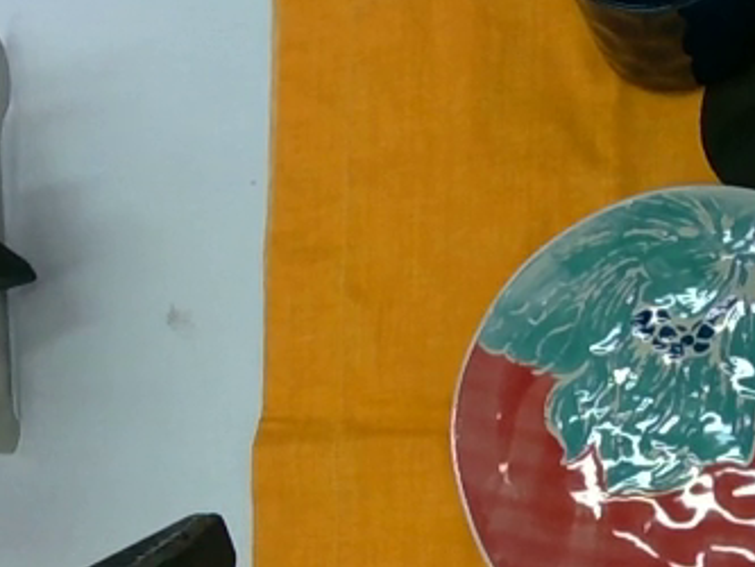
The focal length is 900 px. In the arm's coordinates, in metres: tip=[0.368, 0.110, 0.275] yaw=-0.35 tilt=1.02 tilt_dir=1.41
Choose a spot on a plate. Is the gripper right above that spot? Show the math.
Plate: pixel (708, 364)
Where the gripper would land: (671, 530)
Error right in the image ≈ 0.018 m
Error up in the image ≈ 0.075 m
Image right, in the arm's axes = (cos(yaw), sin(yaw)) = (cos(-0.35), sin(-0.35)) = (0.939, -0.343)
Image up, in the arm's axes = (-sin(yaw), cos(yaw)) = (0.343, 0.939)
Move = error right × image right + error up × image up = 0.018 × (0.939, -0.343) + 0.075 × (0.343, 0.939) = (0.043, 0.064) m
Target = tip + move = (0.368, 0.110) + (0.043, 0.064) = (0.411, 0.174) m
Length of the move = √(0.043² + 0.064²) = 0.077 m
Lined up (within 0.02 m)? 0.077 ≥ 0.02, so no
